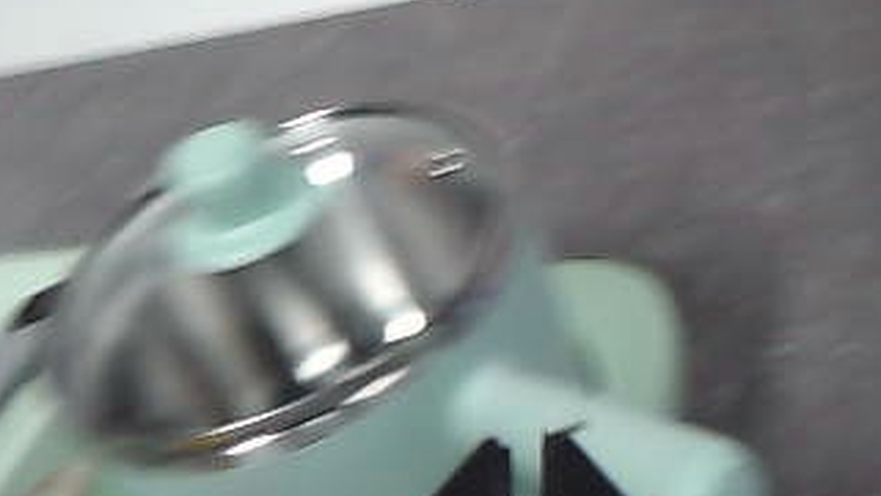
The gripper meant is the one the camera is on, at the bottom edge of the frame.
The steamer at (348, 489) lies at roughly 33.9cm from the camera.
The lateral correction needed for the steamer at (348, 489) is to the left.
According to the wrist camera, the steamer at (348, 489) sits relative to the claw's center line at 12.9cm down.
